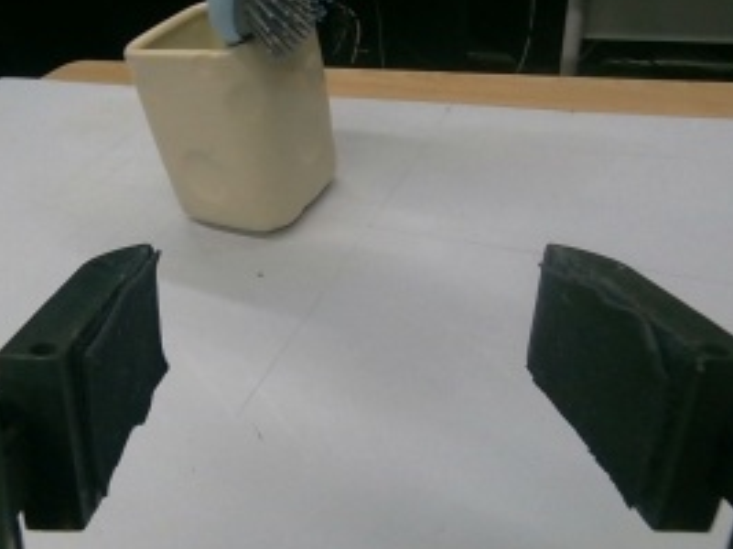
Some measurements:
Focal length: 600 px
How far apart, point to point, are the cup at pixel <234, 127> and the spot at <196, 539>? A rough figure will do. Answer in a sentence. The straight-line distance between the cup at pixel <234, 127> and the spot at <196, 539> is 0.18 metres.
Based on this photo, what's the distance between the spot at <385, 94> and the spot at <424, 231>? A rough figure will do. Answer in a sentence. The spot at <385, 94> and the spot at <424, 231> are 0.22 metres apart.
If I'm looking through this camera, how far away is the cup at pixel <234, 127>? A rough figure will do. Answer in a sentence. Seen from the camera, the cup at pixel <234, 127> lies at a depth of 0.28 metres.
Any idea how far the spot at <281, 396> is from the spot at <558, 454>? A rough figure will do. Answer in a sentence. Between the spot at <281, 396> and the spot at <558, 454>, the distance is 0.11 metres.
